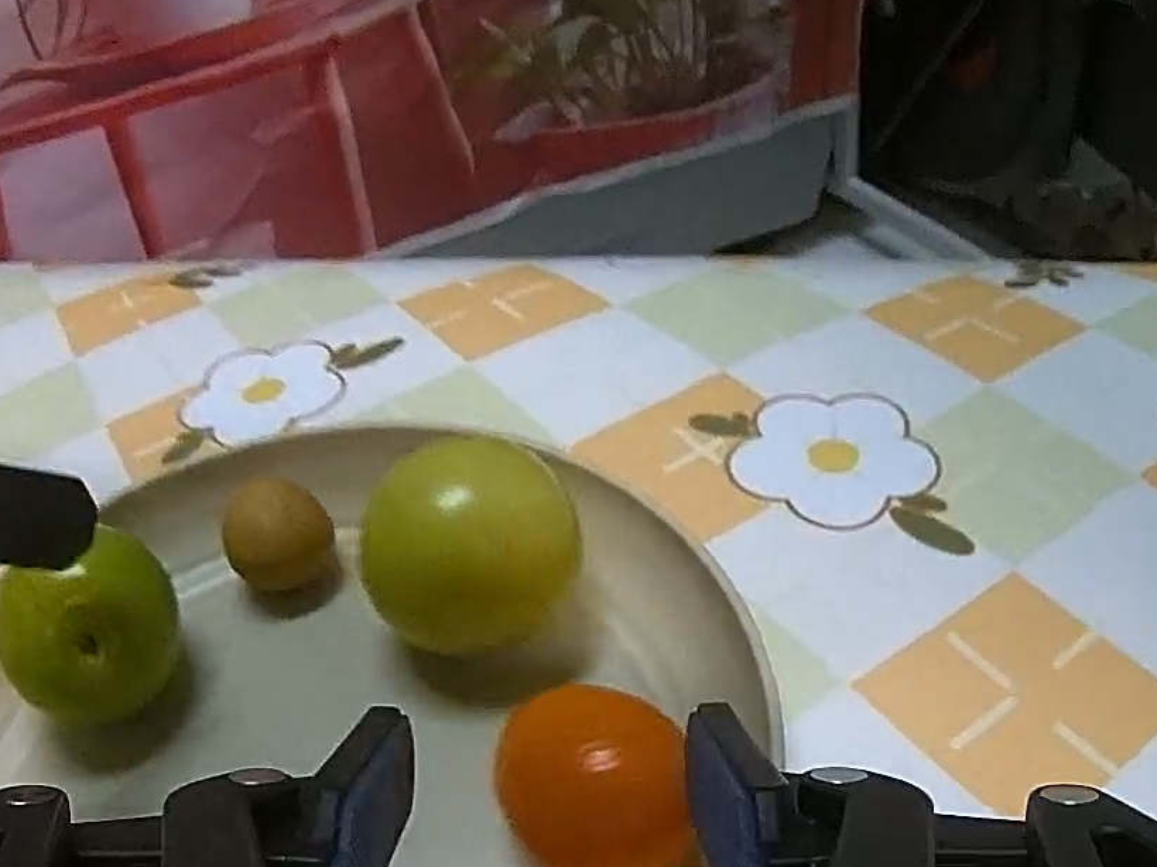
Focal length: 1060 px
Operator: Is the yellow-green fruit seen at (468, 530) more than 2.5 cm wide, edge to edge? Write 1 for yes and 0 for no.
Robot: 1
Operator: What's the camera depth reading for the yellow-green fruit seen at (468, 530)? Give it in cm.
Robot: Approximately 20.7 cm.
